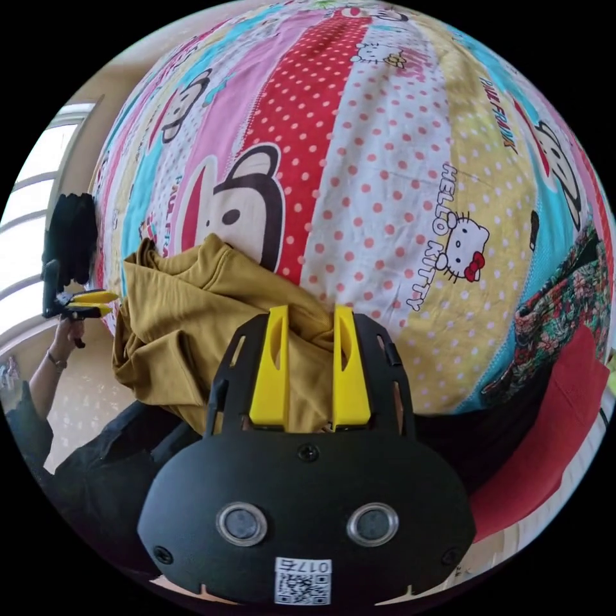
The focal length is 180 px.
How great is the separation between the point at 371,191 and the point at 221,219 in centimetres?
16.3

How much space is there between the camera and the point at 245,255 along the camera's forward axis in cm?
18.2

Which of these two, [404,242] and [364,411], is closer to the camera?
[364,411]

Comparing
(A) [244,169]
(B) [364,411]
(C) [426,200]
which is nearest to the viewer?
(B) [364,411]

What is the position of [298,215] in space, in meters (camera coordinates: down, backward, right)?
(-0.092, -0.152, -0.007)

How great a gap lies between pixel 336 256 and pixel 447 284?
0.337ft

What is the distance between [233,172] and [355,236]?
15.9cm

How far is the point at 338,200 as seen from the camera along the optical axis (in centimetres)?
13.7

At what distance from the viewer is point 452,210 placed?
0.341 feet

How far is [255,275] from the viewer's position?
0.547ft

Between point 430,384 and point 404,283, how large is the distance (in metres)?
0.113

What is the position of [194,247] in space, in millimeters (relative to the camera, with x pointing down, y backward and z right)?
(-87, -196, -144)

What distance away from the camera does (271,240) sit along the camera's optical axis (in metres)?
0.168

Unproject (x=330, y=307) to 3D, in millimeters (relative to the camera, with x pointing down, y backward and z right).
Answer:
(-7, -171, 24)

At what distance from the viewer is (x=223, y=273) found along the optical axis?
0.167m

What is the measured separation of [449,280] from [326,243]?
115 mm

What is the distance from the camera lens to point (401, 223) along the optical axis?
0.411 feet

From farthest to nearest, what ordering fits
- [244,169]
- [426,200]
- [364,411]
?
[244,169] > [426,200] > [364,411]

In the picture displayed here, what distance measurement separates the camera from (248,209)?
0.543ft

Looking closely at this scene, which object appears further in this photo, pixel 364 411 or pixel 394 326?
pixel 394 326

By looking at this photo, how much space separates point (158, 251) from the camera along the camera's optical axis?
241 millimetres

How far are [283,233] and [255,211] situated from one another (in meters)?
0.043

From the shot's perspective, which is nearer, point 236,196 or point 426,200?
point 426,200
